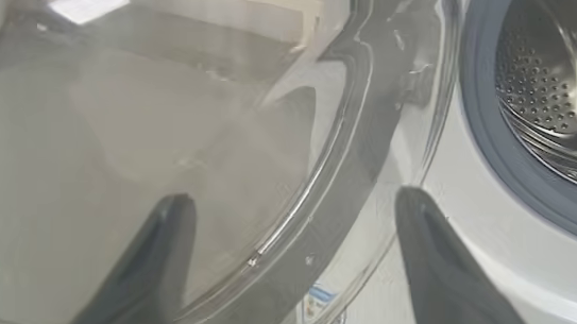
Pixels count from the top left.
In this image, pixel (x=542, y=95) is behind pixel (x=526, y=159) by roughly 24.9 cm.
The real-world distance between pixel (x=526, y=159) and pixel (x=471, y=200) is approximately 6.3 cm.
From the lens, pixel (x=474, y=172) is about 46.4 cm away.
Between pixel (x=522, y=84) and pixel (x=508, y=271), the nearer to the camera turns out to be pixel (x=508, y=271).
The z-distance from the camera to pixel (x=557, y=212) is 45.0 cm.
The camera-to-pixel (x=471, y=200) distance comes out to 47.7 cm.
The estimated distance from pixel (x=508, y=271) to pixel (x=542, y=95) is 30.8 cm.
